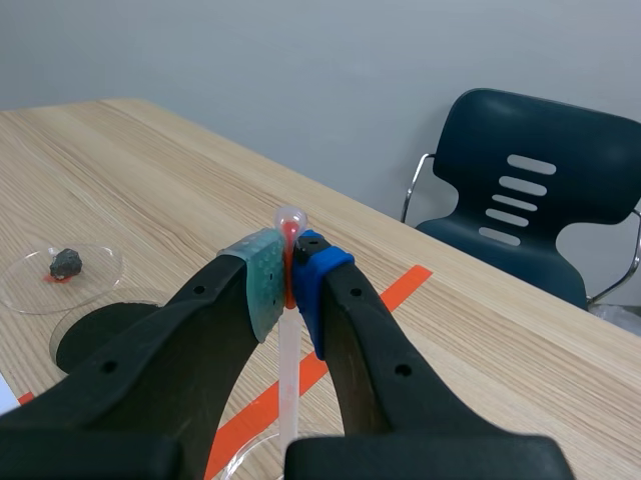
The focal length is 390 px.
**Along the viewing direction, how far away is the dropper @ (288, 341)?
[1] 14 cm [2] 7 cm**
1

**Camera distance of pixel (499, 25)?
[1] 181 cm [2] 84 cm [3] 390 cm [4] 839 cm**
2

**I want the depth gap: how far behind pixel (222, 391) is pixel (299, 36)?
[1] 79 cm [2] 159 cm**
1

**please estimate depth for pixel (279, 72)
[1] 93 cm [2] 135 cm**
1

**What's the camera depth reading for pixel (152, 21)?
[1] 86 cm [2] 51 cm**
1

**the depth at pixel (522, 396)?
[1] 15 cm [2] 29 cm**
2

